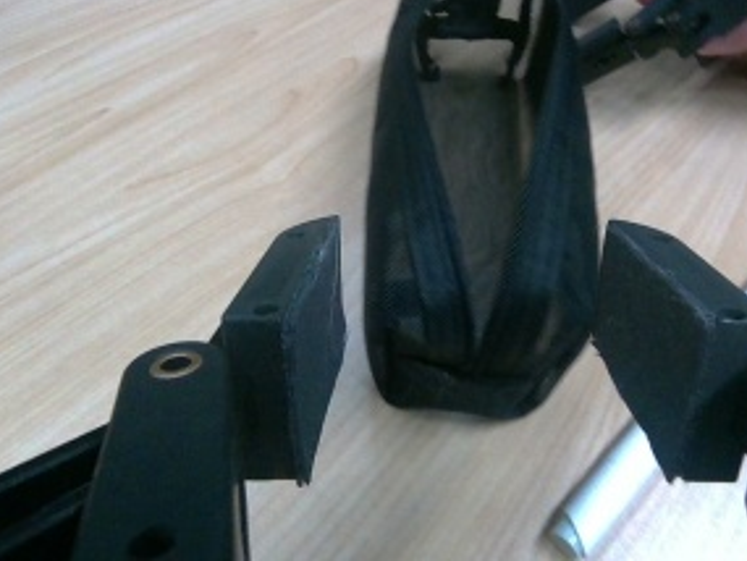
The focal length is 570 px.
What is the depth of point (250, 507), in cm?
16.7
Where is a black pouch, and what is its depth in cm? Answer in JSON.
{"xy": [483, 200], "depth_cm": 25.1}
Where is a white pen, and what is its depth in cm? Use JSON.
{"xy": [614, 488], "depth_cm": 16.7}
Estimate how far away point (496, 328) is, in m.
0.149
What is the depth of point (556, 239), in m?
0.152
